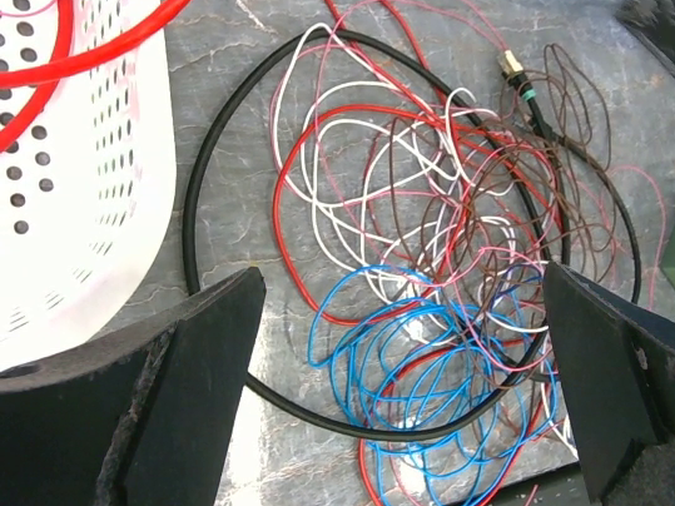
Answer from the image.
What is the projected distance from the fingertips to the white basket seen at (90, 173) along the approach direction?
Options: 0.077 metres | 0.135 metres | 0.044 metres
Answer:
0.077 metres
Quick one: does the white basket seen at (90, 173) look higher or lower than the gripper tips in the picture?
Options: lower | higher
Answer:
higher
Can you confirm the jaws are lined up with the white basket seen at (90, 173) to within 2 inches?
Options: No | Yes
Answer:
No
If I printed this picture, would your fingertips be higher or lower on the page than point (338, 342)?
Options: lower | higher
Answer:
higher
